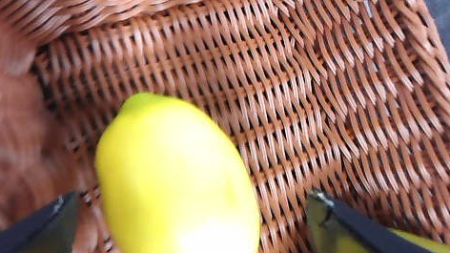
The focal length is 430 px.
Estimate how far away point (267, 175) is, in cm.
21.7
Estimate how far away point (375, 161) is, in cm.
21.7
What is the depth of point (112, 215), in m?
0.16
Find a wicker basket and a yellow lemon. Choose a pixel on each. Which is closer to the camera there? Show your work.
Wicker basket: pixel (282, 31), depth ≈ 23.4 cm
Yellow lemon: pixel (178, 197), depth ≈ 14.8 cm
Comparison: 14.8 < 23.4
Closer: yellow lemon
